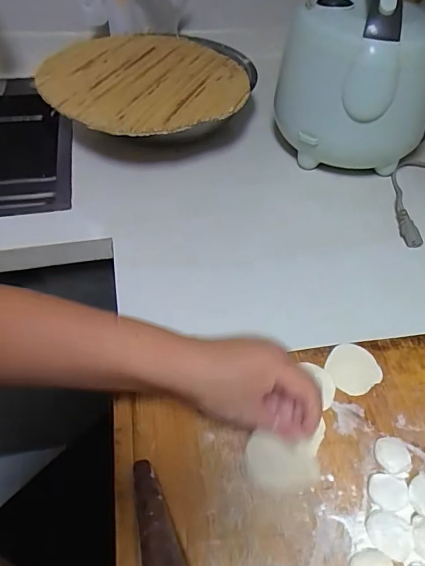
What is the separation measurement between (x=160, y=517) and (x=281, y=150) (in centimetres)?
61.8

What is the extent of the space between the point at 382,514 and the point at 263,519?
0.10 metres

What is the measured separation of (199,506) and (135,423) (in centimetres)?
9.2

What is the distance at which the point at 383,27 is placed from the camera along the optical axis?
55.9 cm

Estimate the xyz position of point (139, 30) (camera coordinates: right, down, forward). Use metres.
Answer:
(-0.145, -0.502, 0.866)

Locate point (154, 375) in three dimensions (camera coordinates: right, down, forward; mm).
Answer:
(-42, 69, 330)

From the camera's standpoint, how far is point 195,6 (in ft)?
2.98

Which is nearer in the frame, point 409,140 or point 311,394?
point 311,394

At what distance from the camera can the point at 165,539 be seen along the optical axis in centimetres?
32.1

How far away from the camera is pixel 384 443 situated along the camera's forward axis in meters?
0.39

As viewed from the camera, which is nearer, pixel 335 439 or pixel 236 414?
pixel 236 414

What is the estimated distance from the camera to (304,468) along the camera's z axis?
382 millimetres

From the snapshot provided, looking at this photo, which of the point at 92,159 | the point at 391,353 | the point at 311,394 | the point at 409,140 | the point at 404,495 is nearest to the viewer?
the point at 311,394

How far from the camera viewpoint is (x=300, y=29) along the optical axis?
65.4 cm

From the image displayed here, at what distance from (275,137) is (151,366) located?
584 mm

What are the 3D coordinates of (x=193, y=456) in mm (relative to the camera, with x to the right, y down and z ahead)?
(-16, 153, 391)

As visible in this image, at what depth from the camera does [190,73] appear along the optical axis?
0.74 m

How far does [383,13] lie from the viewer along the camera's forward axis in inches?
21.54

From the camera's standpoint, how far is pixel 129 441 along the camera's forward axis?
398 mm

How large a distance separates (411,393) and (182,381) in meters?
0.25

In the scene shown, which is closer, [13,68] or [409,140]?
[409,140]

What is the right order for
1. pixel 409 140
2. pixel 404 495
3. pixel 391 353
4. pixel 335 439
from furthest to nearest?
pixel 409 140 > pixel 391 353 > pixel 335 439 > pixel 404 495

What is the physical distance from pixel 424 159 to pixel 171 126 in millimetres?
461
